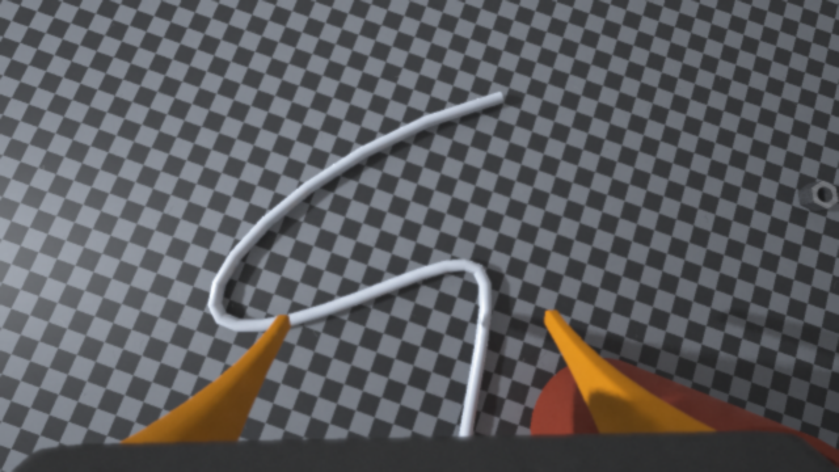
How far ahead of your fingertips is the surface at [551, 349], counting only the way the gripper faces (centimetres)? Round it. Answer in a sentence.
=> The forward distance from the fingertips along the tool axis to the surface at [551, 349] is 3 centimetres.
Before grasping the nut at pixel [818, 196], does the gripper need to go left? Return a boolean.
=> False
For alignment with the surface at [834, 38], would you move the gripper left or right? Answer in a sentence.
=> The side of the gripper that the surface at [834, 38] is on is the right.
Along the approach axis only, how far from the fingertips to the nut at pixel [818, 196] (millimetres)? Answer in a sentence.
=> The forward offset of the nut at pixel [818, 196] from the gripper's fingertips along the gripper's axis is 69 millimetres.
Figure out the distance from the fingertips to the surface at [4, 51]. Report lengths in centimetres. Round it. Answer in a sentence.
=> The surface at [4, 51] sits 25 centimetres from the gripper's fingertips.
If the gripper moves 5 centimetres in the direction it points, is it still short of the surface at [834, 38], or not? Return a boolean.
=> True
